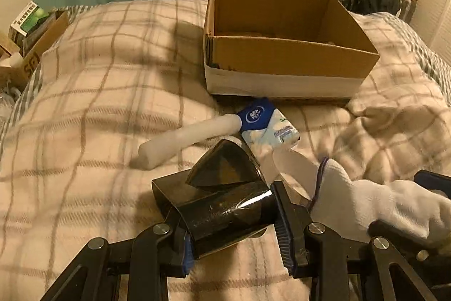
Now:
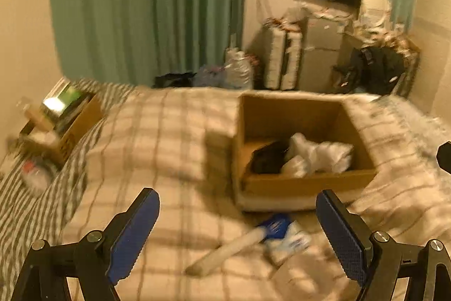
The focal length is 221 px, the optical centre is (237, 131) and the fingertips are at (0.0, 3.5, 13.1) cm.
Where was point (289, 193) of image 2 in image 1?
[272, 68]
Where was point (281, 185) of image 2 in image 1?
[259, 51]
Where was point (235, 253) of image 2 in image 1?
[199, 140]
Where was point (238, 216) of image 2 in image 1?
[209, 102]
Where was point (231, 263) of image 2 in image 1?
[192, 154]
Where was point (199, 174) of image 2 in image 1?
[162, 56]
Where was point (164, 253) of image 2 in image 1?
[106, 140]
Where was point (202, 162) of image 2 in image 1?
[168, 47]
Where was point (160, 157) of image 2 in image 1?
[118, 39]
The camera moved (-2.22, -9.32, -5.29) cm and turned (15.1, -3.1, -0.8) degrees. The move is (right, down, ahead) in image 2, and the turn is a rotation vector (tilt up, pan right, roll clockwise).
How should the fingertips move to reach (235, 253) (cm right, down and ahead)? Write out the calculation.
In image 1: (199, 140)
Lens distortion: too large to triangulate
Depth by eye ≈ 25.1 cm
Right of the camera ≈ -0.2 cm
Down from the camera ≈ 15.4 cm
Offset = (right, down, depth) - fingertips = (-0.2, 15.4, 25.1) - (0.0, 3.5, 13.1) = (-0.2, 11.9, 12.0) cm
Between the fingers? no
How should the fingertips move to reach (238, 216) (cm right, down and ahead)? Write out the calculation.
In image 1: (209, 102)
Lens distortion: too large to triangulate
Depth by eye ≈ 31.3 cm
Right of the camera ≈ 0.2 cm
Down from the camera ≈ 12.7 cm
Offset = (right, down, depth) - fingertips = (0.2, 12.7, 31.3) - (0.0, 3.5, 13.1) = (0.2, 9.2, 18.2) cm
Between the fingers? no
